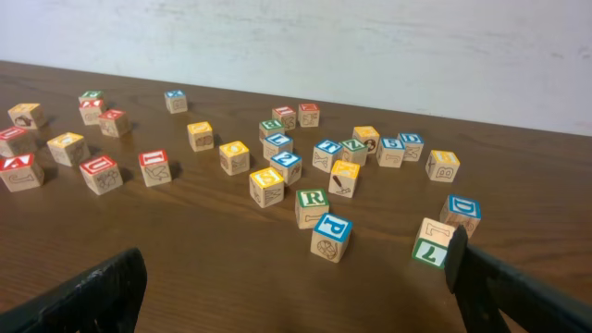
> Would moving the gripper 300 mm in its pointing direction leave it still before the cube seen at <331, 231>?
No
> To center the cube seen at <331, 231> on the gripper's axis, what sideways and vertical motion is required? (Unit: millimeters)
right 35, down 100
